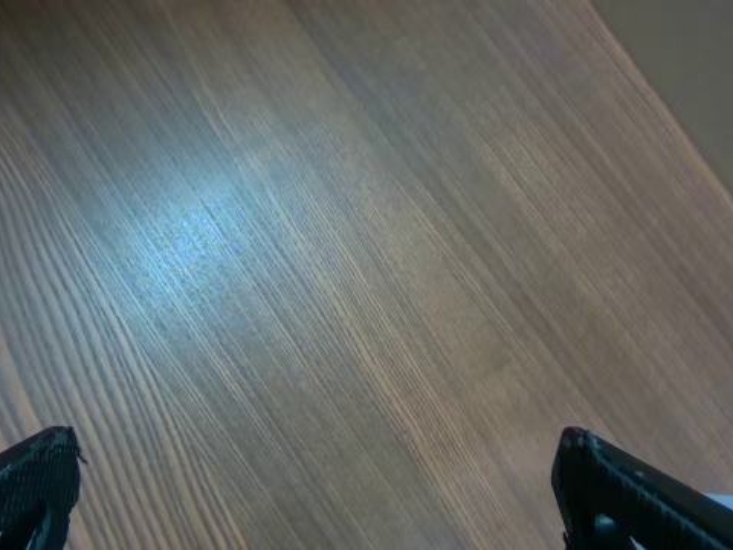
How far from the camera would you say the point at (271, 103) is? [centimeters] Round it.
38
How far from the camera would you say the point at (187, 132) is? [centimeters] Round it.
35
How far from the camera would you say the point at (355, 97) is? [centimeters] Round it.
40
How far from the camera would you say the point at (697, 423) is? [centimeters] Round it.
41
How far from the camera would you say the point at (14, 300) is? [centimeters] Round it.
29
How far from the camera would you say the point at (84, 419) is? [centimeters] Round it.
29
